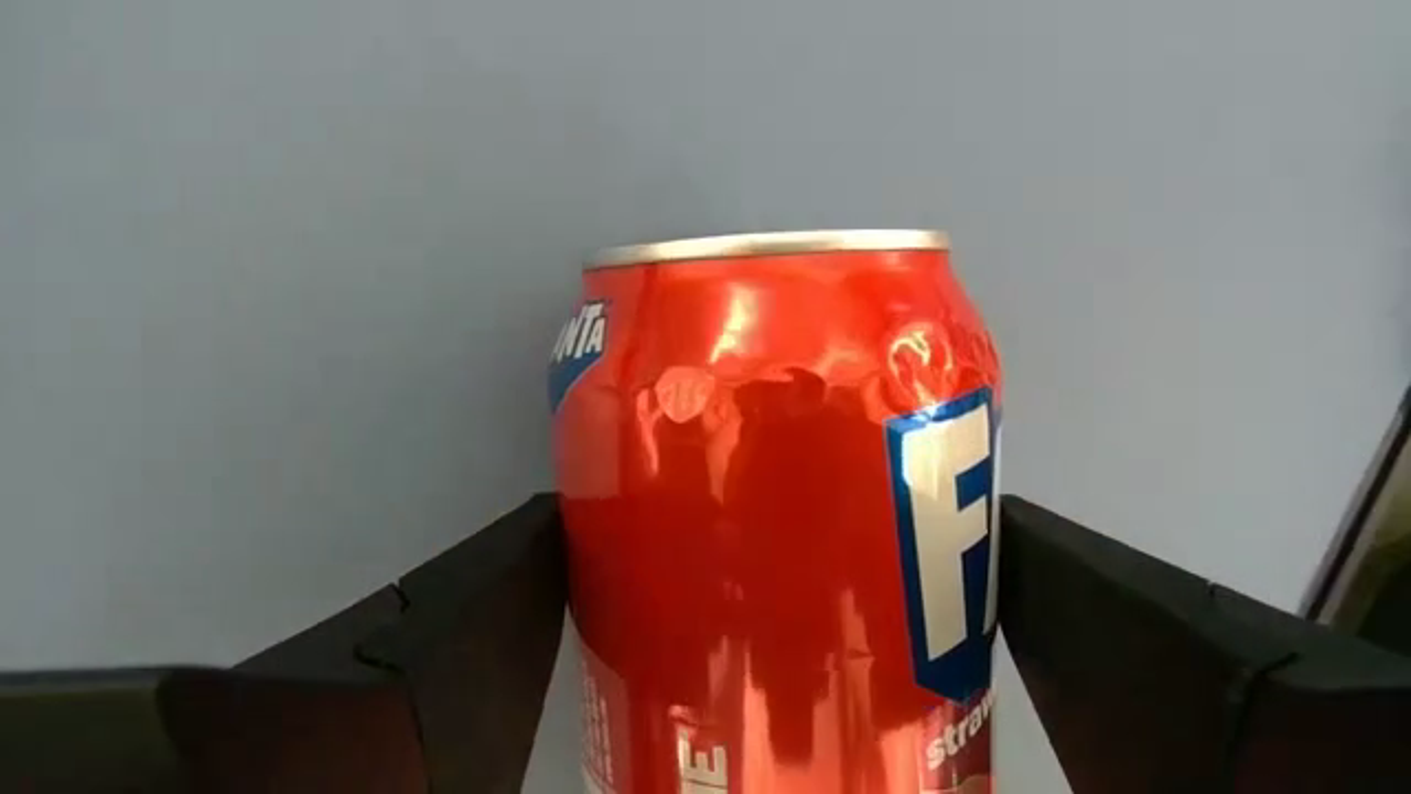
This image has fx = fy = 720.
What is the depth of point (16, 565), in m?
0.100
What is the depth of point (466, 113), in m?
0.105
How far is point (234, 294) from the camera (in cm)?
10.1
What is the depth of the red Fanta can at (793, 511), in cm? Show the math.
Actual size ≈ 5.5 cm
Edges: (563, 511), (997, 511)
Size in the image = 997 - 563 = 434 px
Depth = focal length * actual size / size in the image = 720 * 5.5 / 434 = 9.1 cm
